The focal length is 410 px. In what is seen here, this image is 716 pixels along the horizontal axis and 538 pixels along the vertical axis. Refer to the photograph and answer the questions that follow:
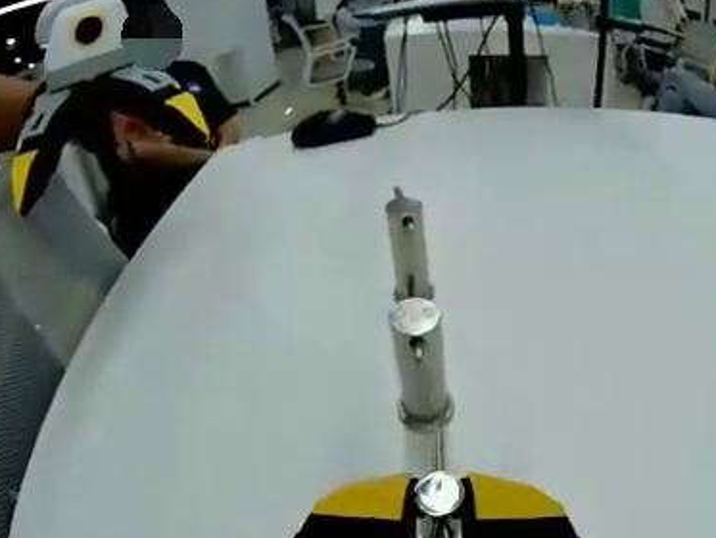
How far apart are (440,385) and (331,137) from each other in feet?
1.334

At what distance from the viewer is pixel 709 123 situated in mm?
469

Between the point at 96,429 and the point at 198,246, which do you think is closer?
the point at 96,429

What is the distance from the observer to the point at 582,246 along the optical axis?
0.858ft

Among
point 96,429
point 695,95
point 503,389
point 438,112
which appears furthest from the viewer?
point 695,95

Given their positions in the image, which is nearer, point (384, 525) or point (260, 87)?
point (384, 525)

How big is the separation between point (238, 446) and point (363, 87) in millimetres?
3096

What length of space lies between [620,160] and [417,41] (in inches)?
59.50

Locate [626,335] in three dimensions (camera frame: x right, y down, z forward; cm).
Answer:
(15.1, 3.6, 19.1)

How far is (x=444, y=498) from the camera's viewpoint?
0.318 feet

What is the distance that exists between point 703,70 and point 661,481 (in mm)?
2213

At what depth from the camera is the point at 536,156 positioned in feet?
1.292

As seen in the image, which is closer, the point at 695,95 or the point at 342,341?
the point at 342,341

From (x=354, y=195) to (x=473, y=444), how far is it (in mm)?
265

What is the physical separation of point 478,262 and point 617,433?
14.8 centimetres

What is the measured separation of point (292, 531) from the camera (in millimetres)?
147

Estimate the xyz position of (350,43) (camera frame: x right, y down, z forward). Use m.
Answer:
(-0.122, -1.716, 2.771)

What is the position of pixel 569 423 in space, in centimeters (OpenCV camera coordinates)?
(9.6, 7.2, 16.0)

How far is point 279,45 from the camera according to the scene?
15.575ft

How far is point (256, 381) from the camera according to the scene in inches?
8.60

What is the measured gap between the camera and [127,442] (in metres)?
0.196

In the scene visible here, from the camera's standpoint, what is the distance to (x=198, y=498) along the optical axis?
16.4cm

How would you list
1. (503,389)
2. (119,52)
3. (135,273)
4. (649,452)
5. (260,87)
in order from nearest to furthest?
1. (649,452)
2. (503,389)
3. (119,52)
4. (135,273)
5. (260,87)
